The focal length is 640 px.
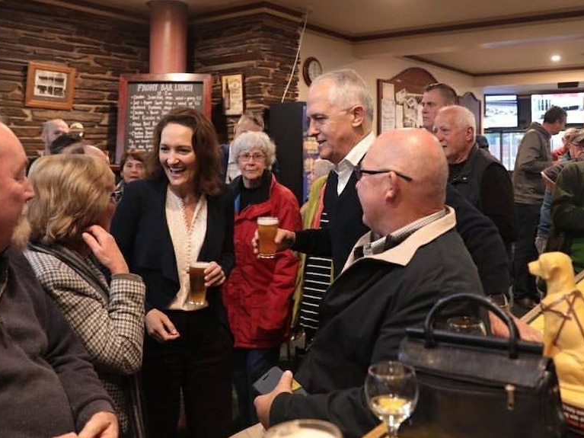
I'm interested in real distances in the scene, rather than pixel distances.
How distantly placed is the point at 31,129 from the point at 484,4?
176 inches

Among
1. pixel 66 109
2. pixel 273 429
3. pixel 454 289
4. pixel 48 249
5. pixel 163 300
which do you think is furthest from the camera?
pixel 66 109

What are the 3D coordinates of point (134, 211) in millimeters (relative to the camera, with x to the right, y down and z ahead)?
(-597, -29, 2430)

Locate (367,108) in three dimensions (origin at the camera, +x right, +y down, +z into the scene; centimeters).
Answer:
(27, -40, 234)

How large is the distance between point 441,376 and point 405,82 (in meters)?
8.25

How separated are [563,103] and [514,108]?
0.91 metres

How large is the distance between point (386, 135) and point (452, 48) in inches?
240

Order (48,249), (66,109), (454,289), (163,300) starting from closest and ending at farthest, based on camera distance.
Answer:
(454,289)
(48,249)
(163,300)
(66,109)

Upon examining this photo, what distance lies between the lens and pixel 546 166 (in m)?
6.50

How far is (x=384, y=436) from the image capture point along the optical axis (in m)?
1.17

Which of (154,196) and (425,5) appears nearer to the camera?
(154,196)

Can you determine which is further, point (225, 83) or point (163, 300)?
point (225, 83)

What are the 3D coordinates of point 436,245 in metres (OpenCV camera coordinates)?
(0.35, 0.06, 1.54)

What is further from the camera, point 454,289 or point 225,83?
point 225,83

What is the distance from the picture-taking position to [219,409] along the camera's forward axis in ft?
7.98

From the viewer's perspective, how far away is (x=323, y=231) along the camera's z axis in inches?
108

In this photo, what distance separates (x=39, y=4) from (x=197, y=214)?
4.10m

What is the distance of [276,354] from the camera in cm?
339

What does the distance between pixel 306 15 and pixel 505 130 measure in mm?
7779

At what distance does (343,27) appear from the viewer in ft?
23.8

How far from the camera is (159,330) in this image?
2.22 m

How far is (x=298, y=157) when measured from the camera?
6.11 metres

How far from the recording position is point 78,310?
1.72 meters
